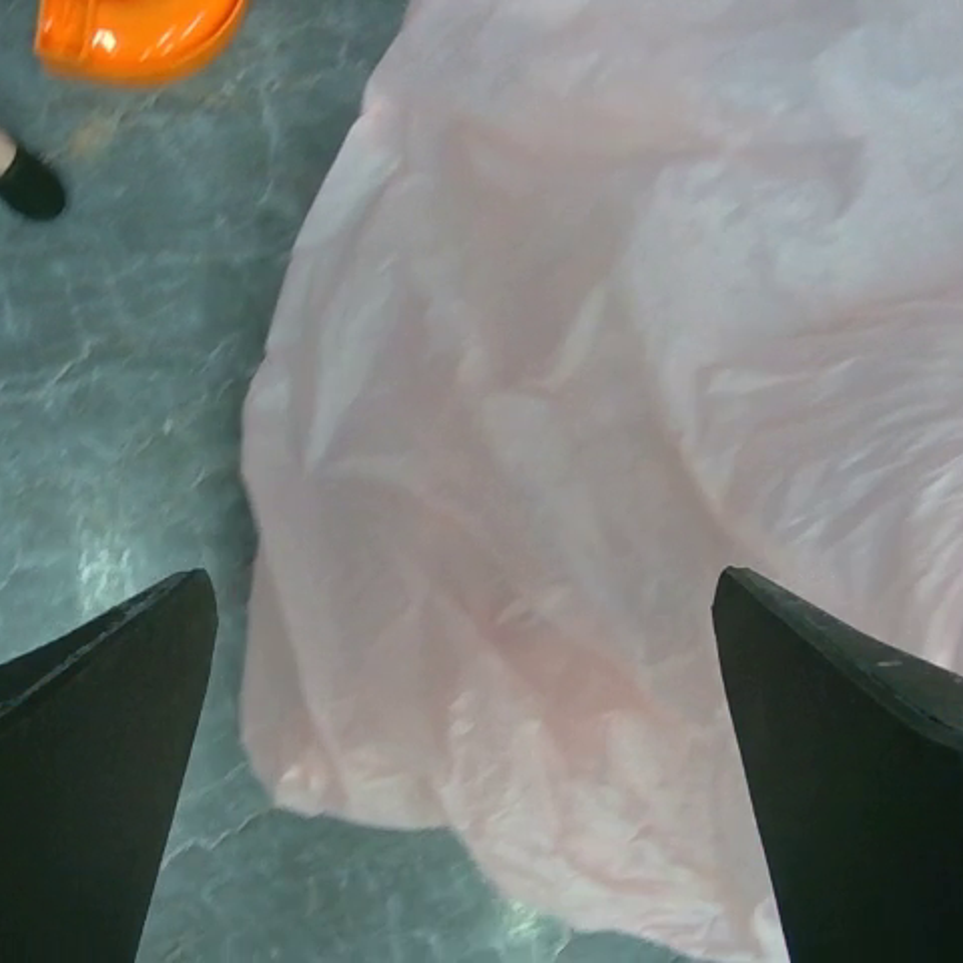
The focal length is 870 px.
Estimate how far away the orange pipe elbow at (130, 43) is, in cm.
28.1
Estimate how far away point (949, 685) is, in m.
0.10
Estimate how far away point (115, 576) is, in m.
0.30
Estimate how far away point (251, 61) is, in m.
0.31
